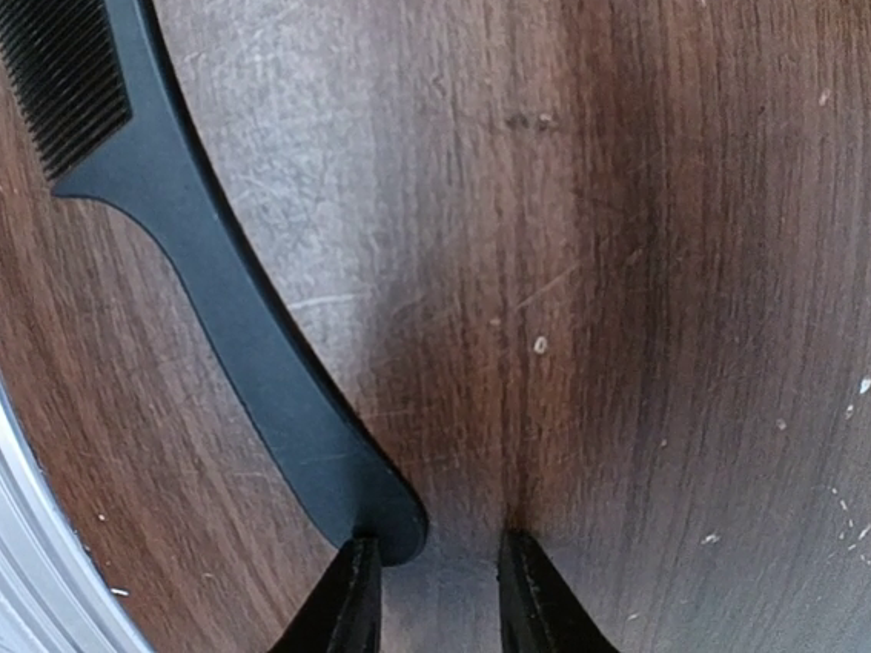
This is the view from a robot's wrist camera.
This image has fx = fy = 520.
The slim black comb: lateral and vertical shift needed to align the TCP (m)?
=> left 0.057, up 0.087
How far does the TCP still need to travel forward to reach the level of the slim black comb (m)? Leave out the unit.
=> 0.014
